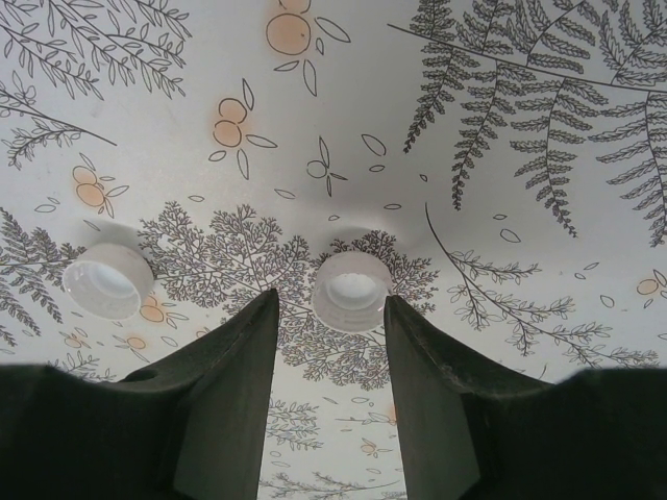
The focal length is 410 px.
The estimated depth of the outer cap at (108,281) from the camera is 17 centimeters.
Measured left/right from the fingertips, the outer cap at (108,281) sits 9 centimeters to the left.
